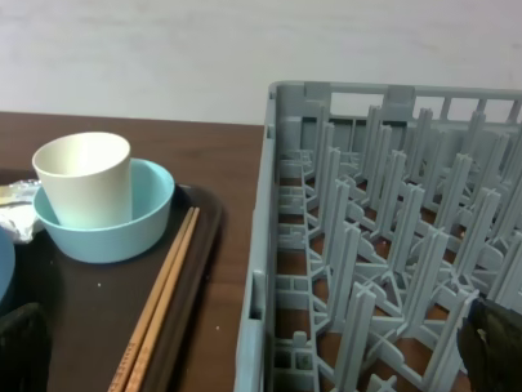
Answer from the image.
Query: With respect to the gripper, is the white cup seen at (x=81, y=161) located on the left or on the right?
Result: left
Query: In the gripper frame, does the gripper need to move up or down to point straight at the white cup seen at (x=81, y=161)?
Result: down
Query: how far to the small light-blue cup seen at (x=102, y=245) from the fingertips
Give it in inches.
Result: 10.5 inches
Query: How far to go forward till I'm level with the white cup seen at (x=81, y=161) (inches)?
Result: 10.3 inches
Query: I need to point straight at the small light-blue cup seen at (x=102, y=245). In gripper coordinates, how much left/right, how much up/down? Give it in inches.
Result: 4.7 inches left, 4.4 inches down
